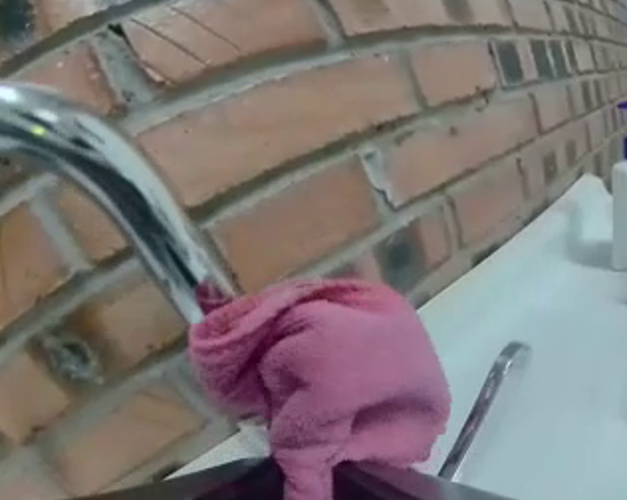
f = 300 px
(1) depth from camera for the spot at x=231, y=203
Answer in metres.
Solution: That's 0.165 m.
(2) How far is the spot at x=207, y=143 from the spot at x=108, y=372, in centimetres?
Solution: About 13.8 cm, straight-line.
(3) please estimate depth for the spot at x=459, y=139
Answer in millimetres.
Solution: Depth: 235 mm.
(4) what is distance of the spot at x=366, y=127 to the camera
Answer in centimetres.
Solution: 19.6 cm from the camera.
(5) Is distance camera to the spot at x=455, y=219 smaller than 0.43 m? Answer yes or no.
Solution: yes
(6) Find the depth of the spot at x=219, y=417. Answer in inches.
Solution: Depth: 6.8 in.
